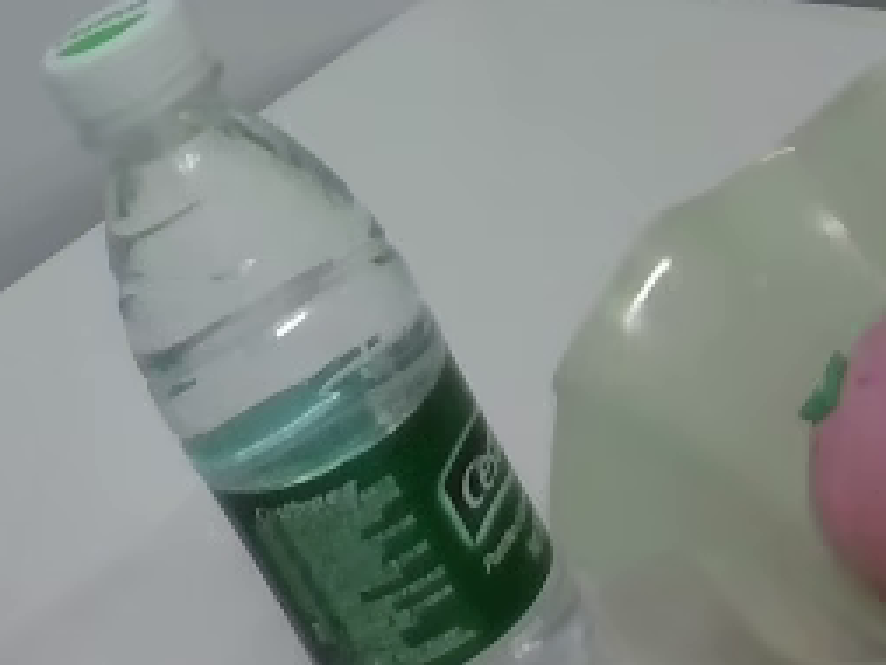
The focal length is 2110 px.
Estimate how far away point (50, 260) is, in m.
0.87
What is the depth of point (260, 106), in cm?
92.0
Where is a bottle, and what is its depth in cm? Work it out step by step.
Location: (302, 376)
Edges: (188, 446), (431, 315)
Size in pixels = sqrt((431 - 188)**2 + (446 - 315)**2) = 276 px
Physical size ~ 5.7 cm
Distance from the camera = focal length * physical size / size in pixels = 2110 * 5.7 / 276 = 43.6 cm
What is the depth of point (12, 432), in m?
0.73
